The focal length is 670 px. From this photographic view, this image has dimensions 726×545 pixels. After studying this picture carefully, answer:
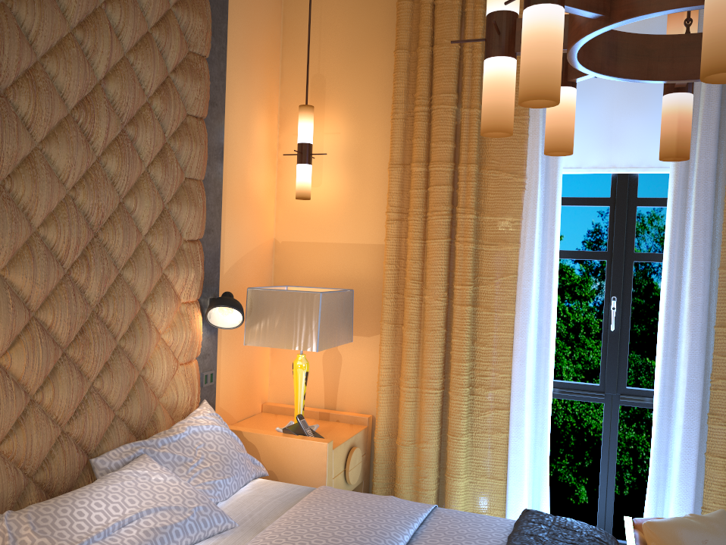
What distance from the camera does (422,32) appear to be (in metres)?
3.63

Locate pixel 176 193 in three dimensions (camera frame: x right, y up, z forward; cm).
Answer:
(-86, 36, 308)

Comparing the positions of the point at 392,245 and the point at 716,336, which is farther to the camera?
the point at 392,245

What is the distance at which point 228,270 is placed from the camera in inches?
144

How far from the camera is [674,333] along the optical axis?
334 cm

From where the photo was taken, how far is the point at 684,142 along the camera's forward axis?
2.08 m

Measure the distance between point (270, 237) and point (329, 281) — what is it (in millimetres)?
460

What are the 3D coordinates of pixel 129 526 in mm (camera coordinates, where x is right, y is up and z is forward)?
(-787, -857, 2239)

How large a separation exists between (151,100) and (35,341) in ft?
3.79

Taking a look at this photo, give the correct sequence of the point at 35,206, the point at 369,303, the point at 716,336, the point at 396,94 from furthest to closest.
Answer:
the point at 369,303 > the point at 396,94 > the point at 716,336 > the point at 35,206

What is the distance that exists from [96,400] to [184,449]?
0.46 meters

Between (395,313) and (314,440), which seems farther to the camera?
(395,313)

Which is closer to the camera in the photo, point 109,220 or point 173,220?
point 109,220

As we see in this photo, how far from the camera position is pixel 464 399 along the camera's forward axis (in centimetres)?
355

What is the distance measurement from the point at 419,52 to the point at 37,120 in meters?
2.06

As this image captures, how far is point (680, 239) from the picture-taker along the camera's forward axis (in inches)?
131

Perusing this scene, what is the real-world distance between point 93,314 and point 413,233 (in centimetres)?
172

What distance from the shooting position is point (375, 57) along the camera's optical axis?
3939 mm

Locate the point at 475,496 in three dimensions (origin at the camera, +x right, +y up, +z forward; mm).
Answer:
(608, -1207, 3610)

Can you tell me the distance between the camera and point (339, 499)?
281cm

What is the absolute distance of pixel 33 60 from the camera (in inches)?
89.6

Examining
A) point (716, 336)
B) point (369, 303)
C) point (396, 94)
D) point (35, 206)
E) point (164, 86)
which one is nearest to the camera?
point (35, 206)

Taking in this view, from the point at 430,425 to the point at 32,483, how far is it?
1.98 meters
